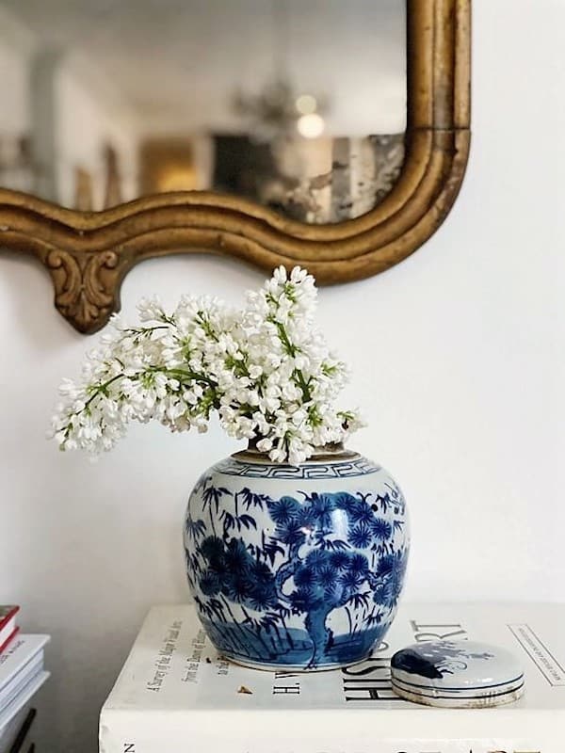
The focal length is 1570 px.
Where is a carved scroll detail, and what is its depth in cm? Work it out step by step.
Location: (85, 286)
Opposite edges: (74, 254), (98, 328)
Size in the image = √((98 − 74)² + (328 − 254)²) = 78 px
Real size ≈ 6.3 cm
Distance from the camera = focal length × real size ÷ size in the image = 1570 × 6.3 ÷ 78 = 126.8 cm
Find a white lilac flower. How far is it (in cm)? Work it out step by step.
Location: (215, 374)
Opposite edges: (59, 388), (342, 362)
Size in the image = √((342 − 59)² + (388 − 362)²) = 284 px
Real size ≈ 19.1 cm
Distance from the camera = focal length × real size ÷ size in the image = 1570 × 19.1 ÷ 284 = 105.6 cm
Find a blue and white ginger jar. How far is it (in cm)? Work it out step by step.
Location: (296, 559)
Opposite edges: (186, 568), (407, 548)
Size in the image = √((407 − 186)² + (568 − 548)²) = 222 px
Real size ≈ 14.9 cm
Distance from the camera = focal length × real size ÷ size in the image = 1570 × 14.9 ÷ 222 = 105.4 cm
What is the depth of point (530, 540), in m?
1.285
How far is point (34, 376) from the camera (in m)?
1.288
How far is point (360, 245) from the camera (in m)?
1.250
